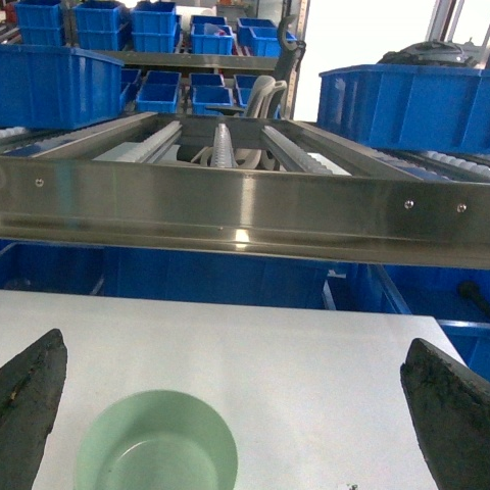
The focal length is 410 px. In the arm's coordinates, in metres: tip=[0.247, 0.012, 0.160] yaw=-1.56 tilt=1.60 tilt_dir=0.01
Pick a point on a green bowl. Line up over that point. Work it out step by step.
Green bowl: pixel (157, 446)
Going straight down, the gripper lands: below the image
Offset right in the image ≈ -0.038 m
Offset up in the image ≈ 0.151 m
Image right, in the arm's axes = (cos(yaw), sin(yaw)) = (cos(-1.56), sin(-1.56)) = (0.011, -1.000)
Image up, in the arm's axes = (-sin(yaw), cos(yaw)) = (1.000, 0.011)
Move = offset right * image right + offset up * image up = -0.038 * (0.011, -1.000) + 0.151 * (1.000, 0.011) = (0.151, 0.040) m
Goal = tip + move = (0.247, 0.012) + (0.151, 0.040) = (0.398, 0.052) m
Length of the move = sqrt(0.151^2 + 0.040^2) = 0.156 m
Lined up before moving (within 0.02 m)? 0.156 >= 0.02, so no
